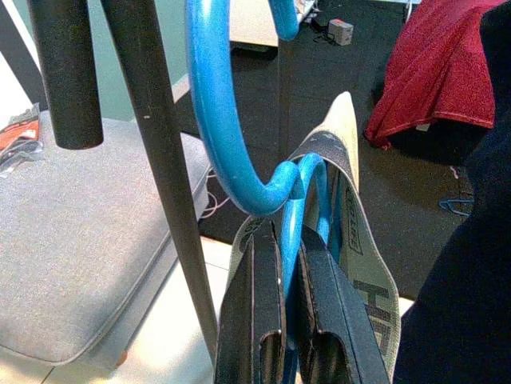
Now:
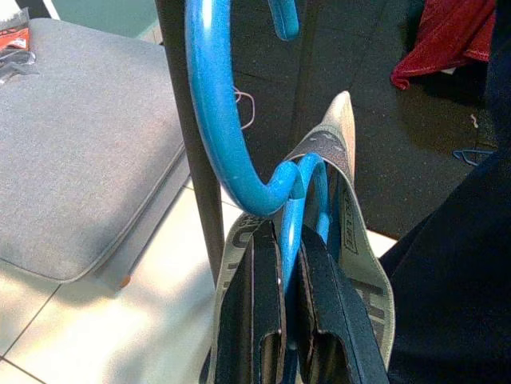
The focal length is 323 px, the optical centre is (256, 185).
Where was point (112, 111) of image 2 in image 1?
[111, 190]
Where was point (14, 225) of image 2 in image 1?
[13, 307]
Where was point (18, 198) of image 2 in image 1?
[19, 280]
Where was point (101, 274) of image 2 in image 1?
[97, 353]
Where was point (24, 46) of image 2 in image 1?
[33, 137]
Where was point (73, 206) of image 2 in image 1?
[72, 284]
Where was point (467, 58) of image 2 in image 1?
[439, 118]
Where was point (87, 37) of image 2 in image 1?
hidden
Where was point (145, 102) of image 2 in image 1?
[142, 179]
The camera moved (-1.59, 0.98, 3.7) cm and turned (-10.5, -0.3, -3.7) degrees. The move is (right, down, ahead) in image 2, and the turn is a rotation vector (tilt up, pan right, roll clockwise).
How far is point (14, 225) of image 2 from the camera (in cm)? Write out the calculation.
In image 1: (13, 307)
Lens distortion: small
Corrected for the turn = (13, 307) rotated by (10.5, 0.3, 3.7) degrees = (21, 228)
Parallax in x = 21 − 14 = 7 px, too small to triangulate
Depth ≈ 45.9 cm
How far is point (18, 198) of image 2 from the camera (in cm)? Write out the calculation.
In image 1: (19, 280)
Lens distortion: small
Corrected for the turn = (19, 280) rotated by (10.5, 0.3, 3.7) degrees = (25, 203)
Parallax in x = 25 − 18 = 7 px, too small to triangulate
Depth ≈ 48.1 cm
